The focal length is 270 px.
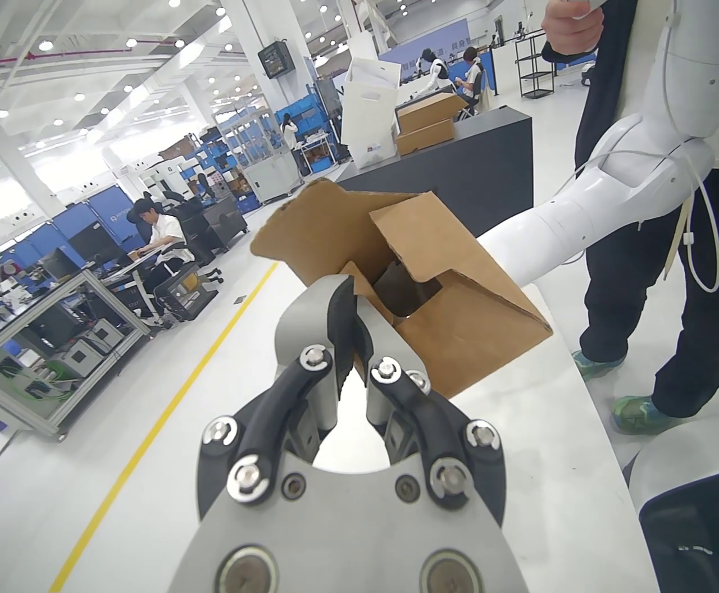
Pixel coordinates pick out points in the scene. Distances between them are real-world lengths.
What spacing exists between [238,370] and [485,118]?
6.419 ft

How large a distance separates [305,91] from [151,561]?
801.0 cm

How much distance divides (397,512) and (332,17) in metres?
8.721

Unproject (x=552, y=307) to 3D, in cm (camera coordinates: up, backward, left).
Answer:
(-3.7, -133.1, -102.4)

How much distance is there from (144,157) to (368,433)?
796.6 cm

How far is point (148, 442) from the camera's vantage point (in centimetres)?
162.6

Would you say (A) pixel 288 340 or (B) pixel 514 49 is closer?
(A) pixel 288 340

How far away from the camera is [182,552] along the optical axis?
1049 millimetres

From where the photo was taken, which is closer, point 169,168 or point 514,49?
point 169,168

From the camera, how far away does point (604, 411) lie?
35.58 inches

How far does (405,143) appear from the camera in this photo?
1.018 metres

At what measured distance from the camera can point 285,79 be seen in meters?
6.082

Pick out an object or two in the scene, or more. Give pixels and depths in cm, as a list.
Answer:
- carton (450,315): 13.7 cm

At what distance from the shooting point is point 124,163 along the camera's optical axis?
567.5cm

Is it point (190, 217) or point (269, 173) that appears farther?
point (269, 173)

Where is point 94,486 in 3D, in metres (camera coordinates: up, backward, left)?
(-1.146, -1.495, 1.579)

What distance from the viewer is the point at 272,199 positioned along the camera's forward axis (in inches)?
238.73

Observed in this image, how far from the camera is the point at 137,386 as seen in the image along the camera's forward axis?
2168mm
